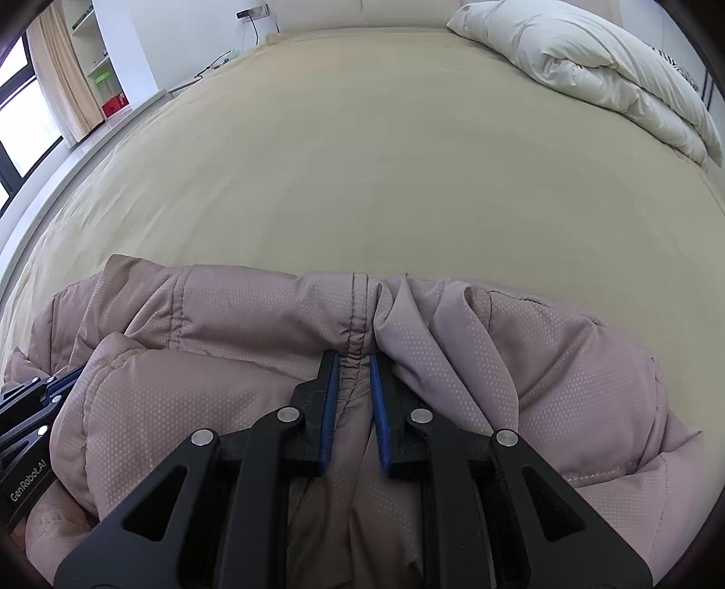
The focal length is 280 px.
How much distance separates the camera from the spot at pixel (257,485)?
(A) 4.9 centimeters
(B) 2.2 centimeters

A

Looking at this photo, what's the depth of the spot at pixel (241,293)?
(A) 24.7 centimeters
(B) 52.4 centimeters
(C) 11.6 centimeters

C

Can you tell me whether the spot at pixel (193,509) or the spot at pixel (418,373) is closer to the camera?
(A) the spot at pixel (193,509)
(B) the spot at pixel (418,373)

A

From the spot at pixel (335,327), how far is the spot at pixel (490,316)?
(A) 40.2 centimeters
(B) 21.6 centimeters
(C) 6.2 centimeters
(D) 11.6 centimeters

C

